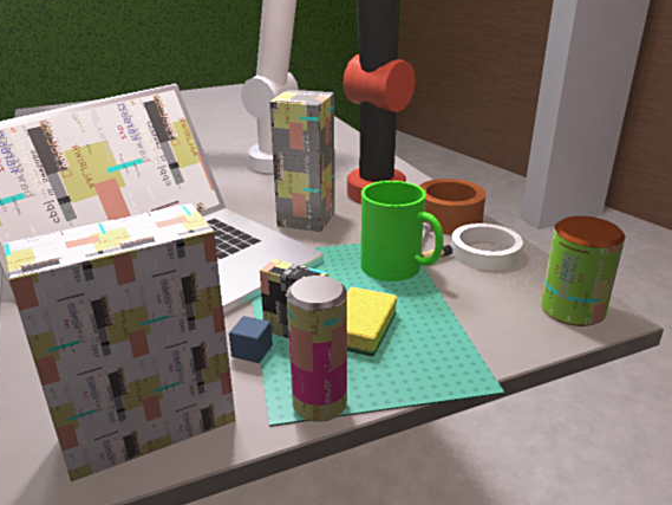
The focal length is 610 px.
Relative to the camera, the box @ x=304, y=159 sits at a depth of 35 in.
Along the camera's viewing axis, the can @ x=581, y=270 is 27 in out.
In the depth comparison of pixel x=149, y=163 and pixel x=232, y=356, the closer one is pixel x=232, y=356.
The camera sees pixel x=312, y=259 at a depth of 33 in.
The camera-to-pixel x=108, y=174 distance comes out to 34 in.
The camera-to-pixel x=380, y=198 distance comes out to 33 in.
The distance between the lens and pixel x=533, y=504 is 63 in.
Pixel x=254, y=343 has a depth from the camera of 25 in.
